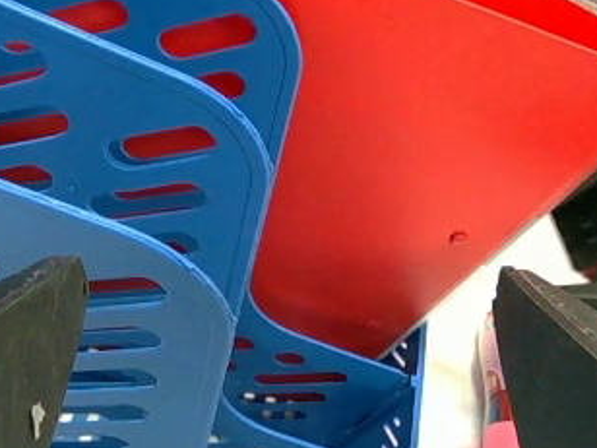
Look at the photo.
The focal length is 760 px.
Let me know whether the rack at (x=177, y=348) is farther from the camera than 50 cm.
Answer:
no
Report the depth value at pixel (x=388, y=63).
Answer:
25.5 cm
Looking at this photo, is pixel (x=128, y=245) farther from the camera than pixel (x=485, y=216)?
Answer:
no
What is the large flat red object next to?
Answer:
It is next to the blue slotted dividers.
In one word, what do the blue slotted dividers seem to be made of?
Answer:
Plastic
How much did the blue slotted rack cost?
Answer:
Can't tell from the photo.
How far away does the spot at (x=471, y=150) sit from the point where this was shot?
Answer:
28.6 cm
